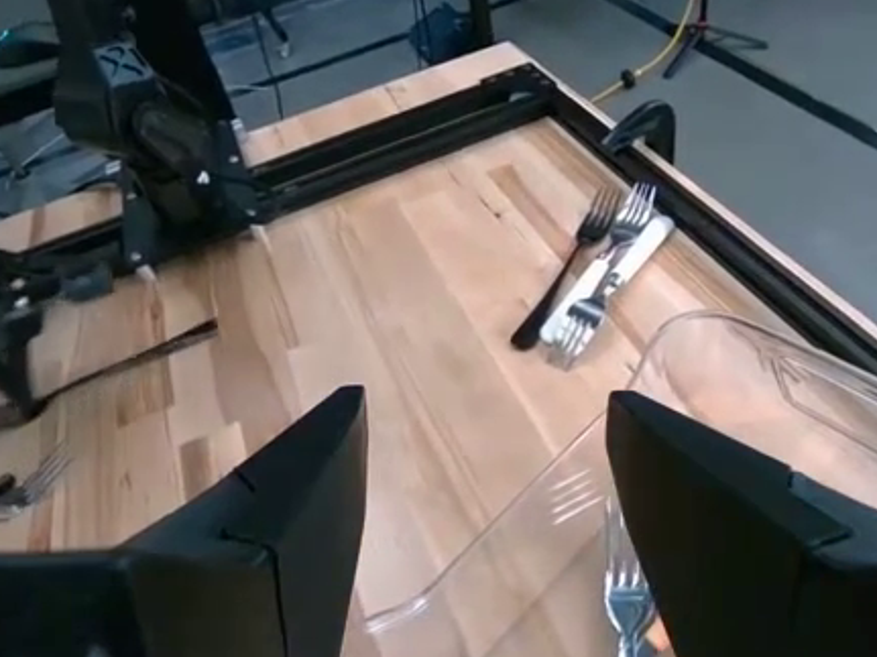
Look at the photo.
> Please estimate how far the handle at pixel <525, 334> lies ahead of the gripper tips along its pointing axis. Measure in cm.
approx. 33.3 centimeters
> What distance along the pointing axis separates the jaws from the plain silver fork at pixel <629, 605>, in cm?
approx. 15.8 centimeters
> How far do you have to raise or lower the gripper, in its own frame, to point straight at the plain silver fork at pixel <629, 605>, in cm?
down by 20.3 centimeters
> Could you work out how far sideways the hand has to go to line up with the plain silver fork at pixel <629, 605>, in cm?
right by 8.3 centimeters
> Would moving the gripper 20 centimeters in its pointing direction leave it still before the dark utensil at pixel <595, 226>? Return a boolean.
true
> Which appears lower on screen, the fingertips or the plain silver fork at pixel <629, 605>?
the plain silver fork at pixel <629, 605>
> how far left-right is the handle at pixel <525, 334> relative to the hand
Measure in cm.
right by 4.8 centimeters
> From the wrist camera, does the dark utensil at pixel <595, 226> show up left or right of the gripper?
right
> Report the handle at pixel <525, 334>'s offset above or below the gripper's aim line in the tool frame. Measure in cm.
down by 13.1 centimeters
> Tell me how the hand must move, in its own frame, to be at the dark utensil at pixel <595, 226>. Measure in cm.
right by 11.2 centimeters / down by 7.6 centimeters / forward by 42.3 centimeters
